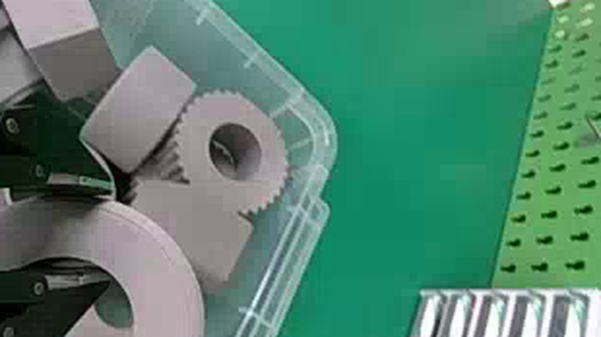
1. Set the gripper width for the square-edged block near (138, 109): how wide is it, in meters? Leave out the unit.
0.050
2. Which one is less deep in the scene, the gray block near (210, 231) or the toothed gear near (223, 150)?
gray block
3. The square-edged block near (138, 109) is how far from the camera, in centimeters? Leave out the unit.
31.8
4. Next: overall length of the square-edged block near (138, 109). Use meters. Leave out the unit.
0.092
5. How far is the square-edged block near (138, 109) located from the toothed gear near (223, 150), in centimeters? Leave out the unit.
9.8
